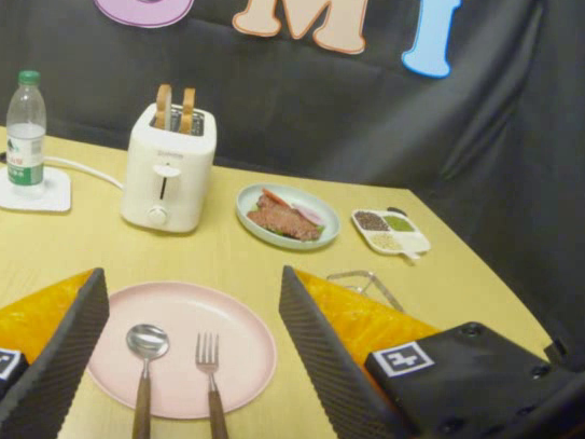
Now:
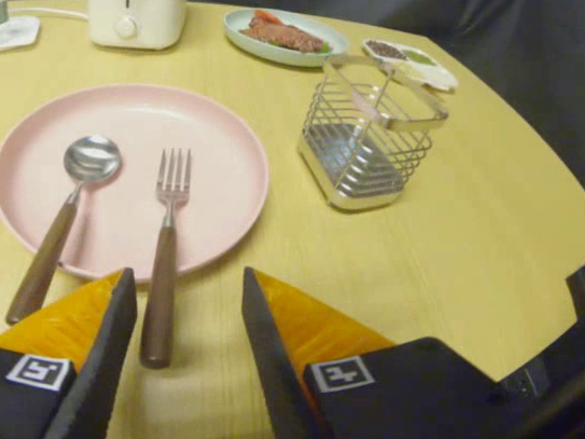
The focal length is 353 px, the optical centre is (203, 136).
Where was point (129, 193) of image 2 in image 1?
[177, 364]
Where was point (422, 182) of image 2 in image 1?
hidden
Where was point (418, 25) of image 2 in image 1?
[403, 180]
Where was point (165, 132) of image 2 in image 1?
[197, 318]
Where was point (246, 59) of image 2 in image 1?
[254, 242]
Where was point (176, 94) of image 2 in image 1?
[206, 292]
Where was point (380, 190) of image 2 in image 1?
hidden
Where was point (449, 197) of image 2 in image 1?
hidden
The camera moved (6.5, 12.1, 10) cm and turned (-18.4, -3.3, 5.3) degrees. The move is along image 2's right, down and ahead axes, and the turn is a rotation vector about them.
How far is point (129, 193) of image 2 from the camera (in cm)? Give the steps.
In image 1: (177, 364)
Lens distortion: too large to triangulate
Depth by eye: about 24.4 cm
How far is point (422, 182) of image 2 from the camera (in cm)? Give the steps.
In image 1: hidden, so can't triangulate
Depth by eye: about 28.8 cm
